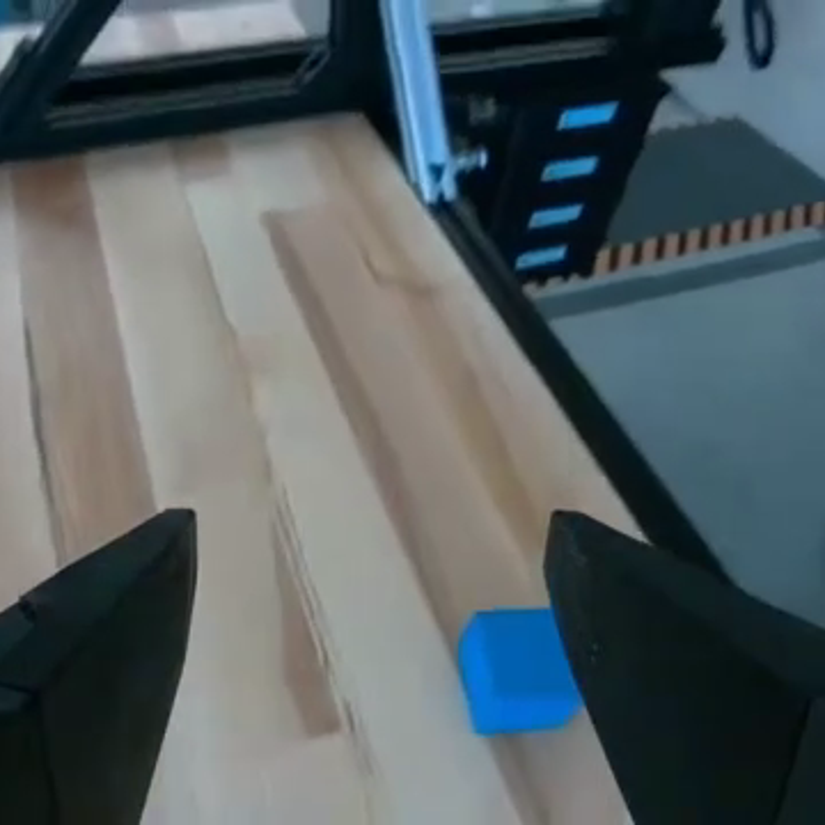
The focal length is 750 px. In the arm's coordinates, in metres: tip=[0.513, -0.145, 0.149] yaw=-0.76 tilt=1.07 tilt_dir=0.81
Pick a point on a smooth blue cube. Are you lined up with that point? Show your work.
Smooth blue cube: pixel (516, 672)
Where the gripper would land, going straight down: (350, 821)
Gap right in the picture ≈ 0.051 m
Gap up in the picture ≈ 0.035 m
Picture right, in the arm's axes = (cos(yaw), sin(yaw)) = (cos(-0.76), sin(-0.76)) = (0.725, -0.689)
Picture up, in the arm's axes = (-sin(yaw), cos(yaw)) = (0.689, 0.725)
Move = gap right × picture right + gap up × picture up = 0.051 × (0.725, -0.689) + 0.035 × (0.689, 0.725) = (0.061, -0.010) m
Target = tip + move = (0.513, -0.145) + (0.061, -0.010) = (0.574, -0.155) m
Length of the move = √(0.061² + (-0.010)²) = 0.062 m
Lined up (within 0.02 m)? 0.062 ≥ 0.02, so no
